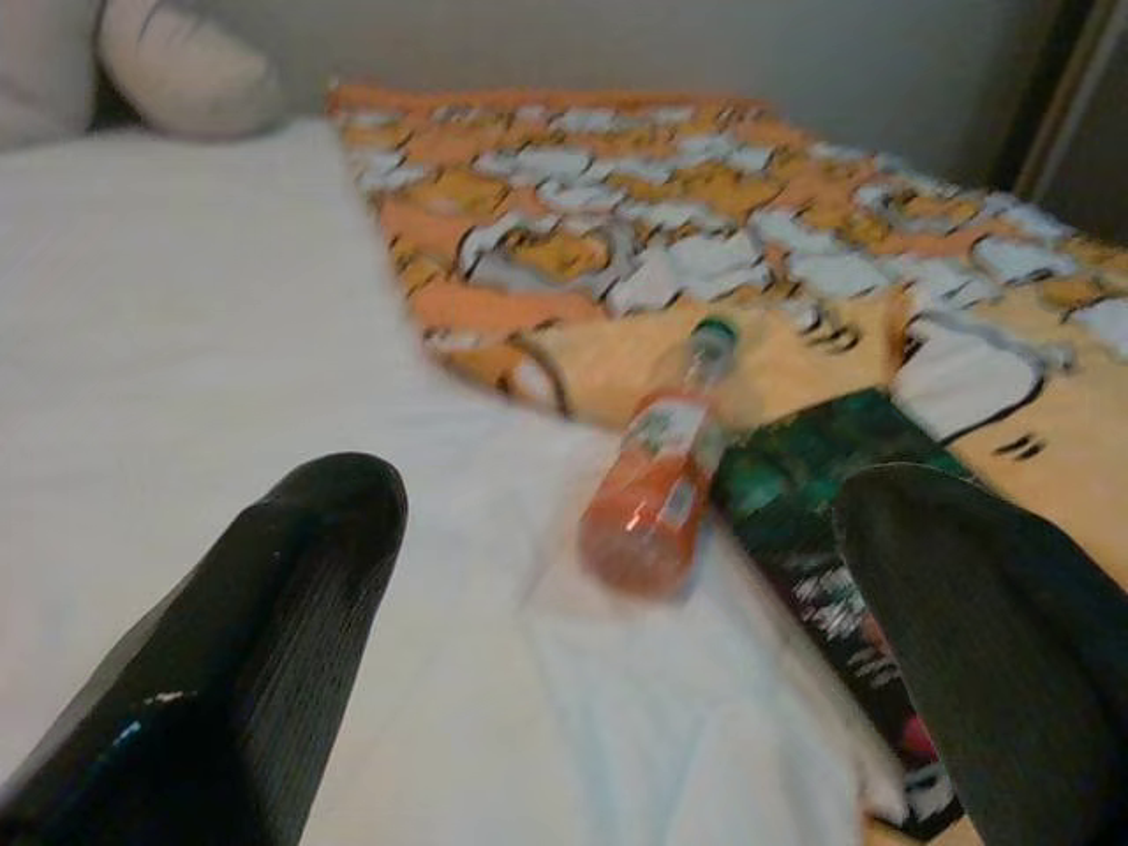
Input: Is the gripper opening of 10 cm wide enough to fit around the bottle at pixel (640,520)?
Output: Yep
Input: From the dark book at pixel (781,474), in which camera directions and by how much does the bottle at pixel (640,520) lie? Left/right, up/down, forward/back please. Measure in cm. No need to be exact.
Output: Left by 8 cm; down by 2 cm; back by 7 cm
